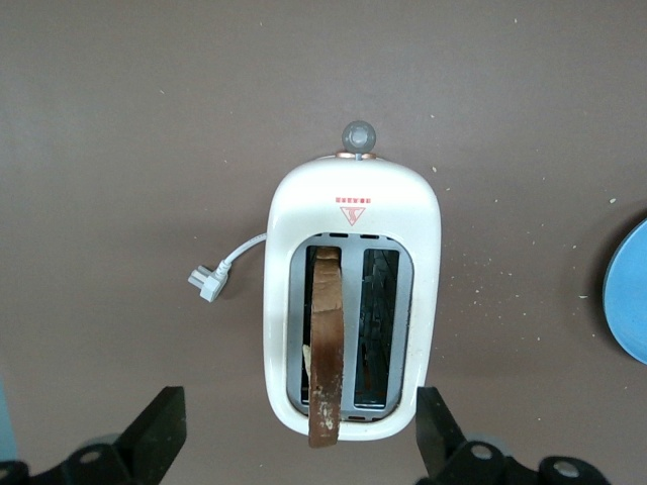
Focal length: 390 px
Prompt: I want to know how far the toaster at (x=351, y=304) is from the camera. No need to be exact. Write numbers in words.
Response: Two hundred eighty-eight millimetres

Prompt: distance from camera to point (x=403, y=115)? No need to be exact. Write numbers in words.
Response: Four hundred eight millimetres

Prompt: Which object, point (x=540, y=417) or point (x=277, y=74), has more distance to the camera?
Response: Point (x=540, y=417)

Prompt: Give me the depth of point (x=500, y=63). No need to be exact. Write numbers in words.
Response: Three hundred ninety-four millimetres

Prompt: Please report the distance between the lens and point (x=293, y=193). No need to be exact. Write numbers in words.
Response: Two hundred seventy millimetres

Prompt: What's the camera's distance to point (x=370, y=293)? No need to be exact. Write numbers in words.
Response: Two hundred ninety-six millimetres

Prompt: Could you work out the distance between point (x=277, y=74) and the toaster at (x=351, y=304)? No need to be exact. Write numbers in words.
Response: Two hundred fifty-nine millimetres

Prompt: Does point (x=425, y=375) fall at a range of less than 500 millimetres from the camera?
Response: Yes

